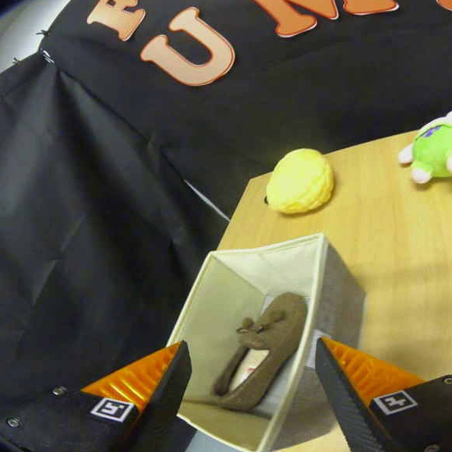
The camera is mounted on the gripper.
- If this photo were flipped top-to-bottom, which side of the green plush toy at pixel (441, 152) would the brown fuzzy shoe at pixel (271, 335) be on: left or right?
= left
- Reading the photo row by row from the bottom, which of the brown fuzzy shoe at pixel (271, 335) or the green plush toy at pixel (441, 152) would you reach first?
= the brown fuzzy shoe
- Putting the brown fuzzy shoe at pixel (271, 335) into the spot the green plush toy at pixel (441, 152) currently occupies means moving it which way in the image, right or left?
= right
